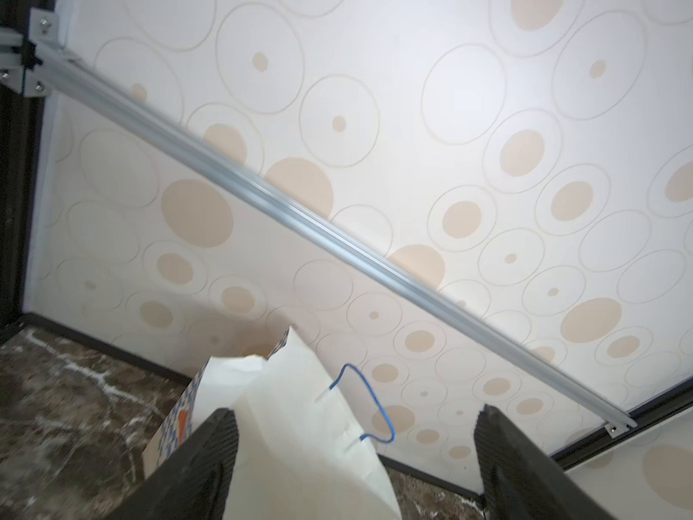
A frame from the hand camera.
<question>Figure out whether the spot at pixel (450,117) or the spot at pixel (66,218) is nearer the camera. Answer in a sentence.</question>
<answer>The spot at pixel (450,117) is nearer the lens.</answer>
<question>what depth is the spot at pixel (36,268) at
A rough figure will do. Tell me briefly.</question>
<answer>About 50 cm.</answer>
<question>The spot at pixel (154,30) — depth? A rough figure will do. Tell me briefly.</question>
<answer>About 34 cm.</answer>
<question>How far away from the viewer does the spot at pixel (549,309) sit? A rough figure will do. Tell me briefly.</question>
<answer>Maybe 52 cm.</answer>
<question>Tell which is farther away: the spot at pixel (401,349) or the spot at pixel (237,65). Tell me briefly.</question>
<answer>The spot at pixel (401,349), by depth.</answer>
